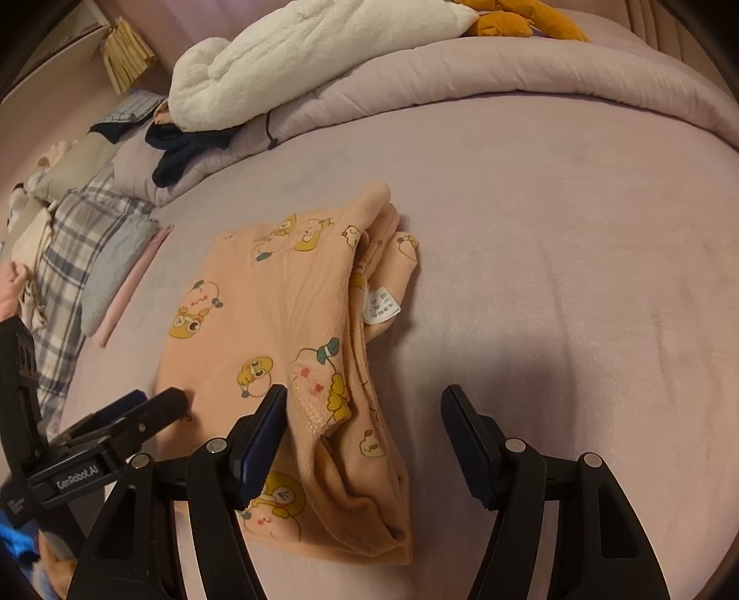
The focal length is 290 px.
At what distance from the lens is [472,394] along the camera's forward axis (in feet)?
0.360

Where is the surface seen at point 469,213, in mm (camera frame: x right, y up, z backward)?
(67, 62, -162)

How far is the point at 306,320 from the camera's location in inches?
3.98

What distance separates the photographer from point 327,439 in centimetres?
8.6

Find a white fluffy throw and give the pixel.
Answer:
(300, 60)

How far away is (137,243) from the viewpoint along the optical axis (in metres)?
0.345

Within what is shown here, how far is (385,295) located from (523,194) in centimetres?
12.4

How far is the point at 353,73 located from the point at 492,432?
0.419m

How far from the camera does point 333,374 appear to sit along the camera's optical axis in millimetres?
86

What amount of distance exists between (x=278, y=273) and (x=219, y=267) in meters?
0.074

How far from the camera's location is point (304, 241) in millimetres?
140

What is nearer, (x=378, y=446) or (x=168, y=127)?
(x=378, y=446)

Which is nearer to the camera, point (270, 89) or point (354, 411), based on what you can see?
point (354, 411)

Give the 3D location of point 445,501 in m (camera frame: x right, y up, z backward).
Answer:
(0.032, -0.076, -0.090)

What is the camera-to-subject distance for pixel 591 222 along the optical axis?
0.403 ft

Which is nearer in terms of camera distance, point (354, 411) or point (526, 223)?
point (354, 411)

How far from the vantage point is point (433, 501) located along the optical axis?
9.2 cm

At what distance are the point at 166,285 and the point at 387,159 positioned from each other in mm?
296
